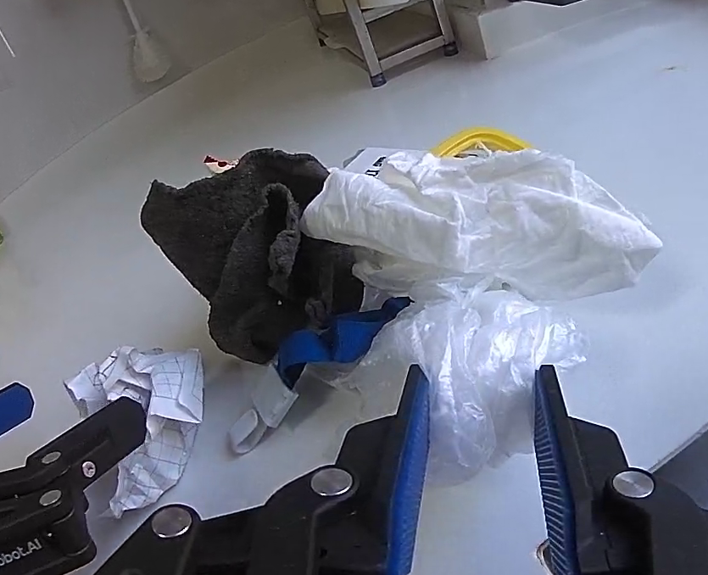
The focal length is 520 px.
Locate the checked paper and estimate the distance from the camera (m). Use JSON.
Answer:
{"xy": [155, 390], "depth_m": 0.190}

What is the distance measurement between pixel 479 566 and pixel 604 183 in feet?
0.62

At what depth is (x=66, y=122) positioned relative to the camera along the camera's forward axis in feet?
1.83

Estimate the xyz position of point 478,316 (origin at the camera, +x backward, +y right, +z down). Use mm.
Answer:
(-136, 33, 8)

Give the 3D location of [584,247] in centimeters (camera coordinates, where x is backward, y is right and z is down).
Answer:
(-14.0, 6.6, -1.2)

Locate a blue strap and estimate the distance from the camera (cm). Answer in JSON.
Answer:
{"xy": [333, 343], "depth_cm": 18.5}

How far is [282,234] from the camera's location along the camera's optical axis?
0.18 metres

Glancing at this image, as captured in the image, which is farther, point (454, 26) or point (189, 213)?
point (454, 26)

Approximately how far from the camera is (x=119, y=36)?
521 mm

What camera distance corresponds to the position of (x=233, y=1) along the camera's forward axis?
0.54 m

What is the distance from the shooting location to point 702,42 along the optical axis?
0.30 meters

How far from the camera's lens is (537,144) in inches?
10.88

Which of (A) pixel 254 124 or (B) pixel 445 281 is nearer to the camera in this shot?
(B) pixel 445 281

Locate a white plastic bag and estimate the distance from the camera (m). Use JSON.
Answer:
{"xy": [477, 220], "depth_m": 0.150}

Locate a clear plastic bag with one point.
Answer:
(477,348)

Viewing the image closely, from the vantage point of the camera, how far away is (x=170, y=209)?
182mm

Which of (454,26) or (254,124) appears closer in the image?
(454,26)

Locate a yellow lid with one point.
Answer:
[477, 136]

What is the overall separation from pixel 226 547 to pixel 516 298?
0.10 meters

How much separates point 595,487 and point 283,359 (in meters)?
0.14

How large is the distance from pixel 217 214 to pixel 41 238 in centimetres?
44.7

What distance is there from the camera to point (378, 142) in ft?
1.13
